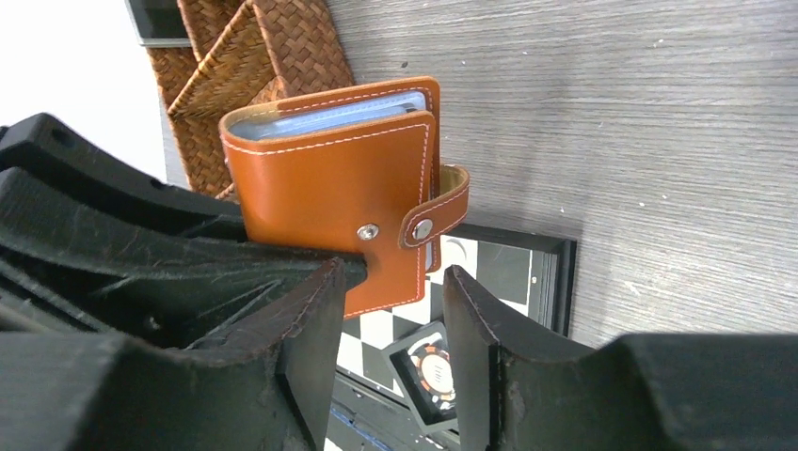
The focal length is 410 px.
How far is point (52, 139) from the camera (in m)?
0.13
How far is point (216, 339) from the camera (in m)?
0.08
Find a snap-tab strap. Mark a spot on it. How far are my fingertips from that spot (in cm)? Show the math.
Where the fingertips would meet: pixel (392, 273), depth ≈ 14.9 cm
Snap-tab strap: pixel (433, 218), depth ≈ 16.5 cm
Ahead = object depth − fingertip depth = 16.5 − 14.9 = 1.6 cm
Right of the fingertips ≈ 1.6 cm
Down from the fingertips ≈ -2.0 cm
Straight-line distance = √(ahead² + right² + down²) = √(1.6² + 1.6² + (-2.0)²) = 3.0 cm
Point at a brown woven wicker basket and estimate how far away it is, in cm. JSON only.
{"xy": [223, 74], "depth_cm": 37.3}
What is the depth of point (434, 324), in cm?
28.6
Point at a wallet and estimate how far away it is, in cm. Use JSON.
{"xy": [347, 188], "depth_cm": 14.6}
